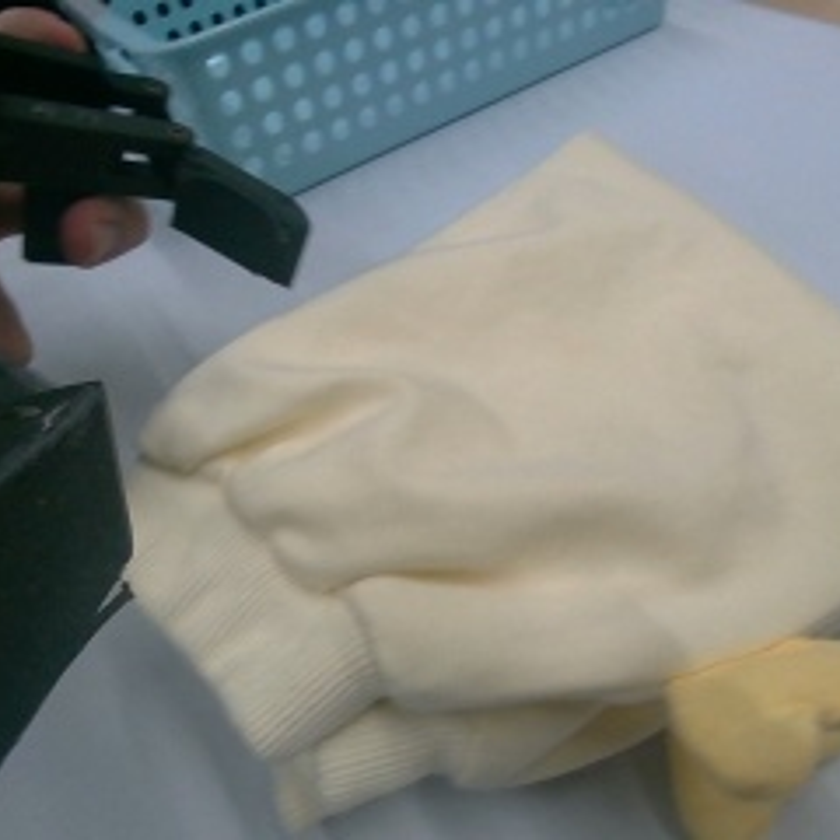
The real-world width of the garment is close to 12.5 centimetres.
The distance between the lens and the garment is 17.3 centimetres.
